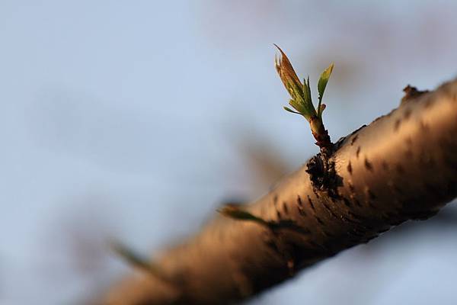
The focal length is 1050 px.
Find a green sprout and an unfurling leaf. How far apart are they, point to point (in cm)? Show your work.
Green sprout: at (305, 97), depth ~ 27.1 cm
Unfurling leaf: at (323, 85), depth ~ 27.5 cm
Offset across the image ~ 0.6 cm
Depth offset = 27.5 - 27.1 = 0.4 cm
Straight-line distance = sqrt(offset across the image**2 + depth offset**2) = sqrt(0.6**2 + 0.4**2) = 0.7 cm
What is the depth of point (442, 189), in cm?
25.5
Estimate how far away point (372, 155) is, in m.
0.267
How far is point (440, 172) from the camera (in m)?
0.250
